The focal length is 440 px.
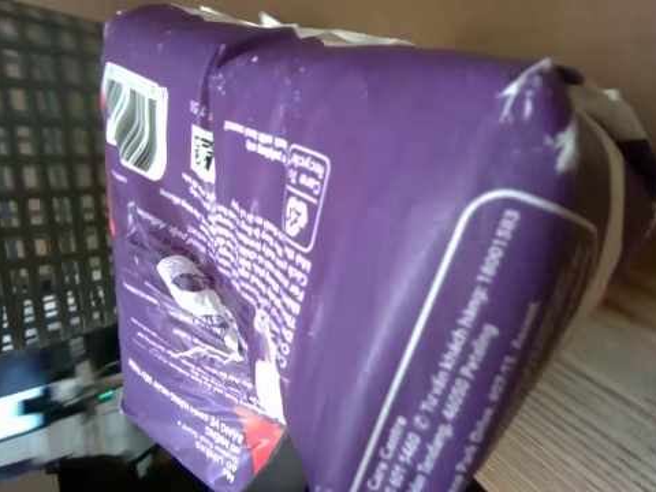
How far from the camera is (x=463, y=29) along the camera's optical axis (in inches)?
6.81

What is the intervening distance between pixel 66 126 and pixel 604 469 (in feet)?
1.760

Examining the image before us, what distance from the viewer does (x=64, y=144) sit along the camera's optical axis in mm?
485

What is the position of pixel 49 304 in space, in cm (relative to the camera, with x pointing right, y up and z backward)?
(-30.5, -6.4, -51.2)

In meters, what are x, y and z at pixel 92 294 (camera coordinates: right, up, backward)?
(-0.273, -0.056, -0.537)

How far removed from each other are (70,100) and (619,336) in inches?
20.78

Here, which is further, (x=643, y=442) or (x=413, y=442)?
(x=643, y=442)

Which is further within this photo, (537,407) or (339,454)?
(537,407)

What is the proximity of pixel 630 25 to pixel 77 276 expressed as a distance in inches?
21.87

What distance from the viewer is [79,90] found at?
1.575ft

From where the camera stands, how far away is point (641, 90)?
0.123 metres

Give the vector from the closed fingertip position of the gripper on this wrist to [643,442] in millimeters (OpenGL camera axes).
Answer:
(94, -29, -39)

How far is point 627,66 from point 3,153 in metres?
0.525

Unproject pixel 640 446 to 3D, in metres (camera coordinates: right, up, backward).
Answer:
(0.101, -0.065, -0.134)

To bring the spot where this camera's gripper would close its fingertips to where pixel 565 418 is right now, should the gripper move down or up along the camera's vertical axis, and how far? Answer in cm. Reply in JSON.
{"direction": "down", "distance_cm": 2.9}

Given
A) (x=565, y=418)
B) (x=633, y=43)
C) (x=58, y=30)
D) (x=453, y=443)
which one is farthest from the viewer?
(x=58, y=30)

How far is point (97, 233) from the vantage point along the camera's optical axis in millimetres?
526

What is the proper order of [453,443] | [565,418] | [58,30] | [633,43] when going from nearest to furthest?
1. [453,443]
2. [633,43]
3. [565,418]
4. [58,30]

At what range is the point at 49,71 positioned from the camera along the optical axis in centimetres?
46.1

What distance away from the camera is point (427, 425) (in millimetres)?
60

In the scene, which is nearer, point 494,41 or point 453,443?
point 453,443

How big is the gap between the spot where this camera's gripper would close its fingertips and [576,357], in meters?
0.097

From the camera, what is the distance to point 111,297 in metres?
0.552

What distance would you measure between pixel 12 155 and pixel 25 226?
0.072 m

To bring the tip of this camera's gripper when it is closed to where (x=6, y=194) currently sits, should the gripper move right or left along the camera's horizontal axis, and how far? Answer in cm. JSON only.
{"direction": "left", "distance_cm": 32.7}

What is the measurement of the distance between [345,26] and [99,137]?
369mm

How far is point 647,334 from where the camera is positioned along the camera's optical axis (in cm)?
12.9
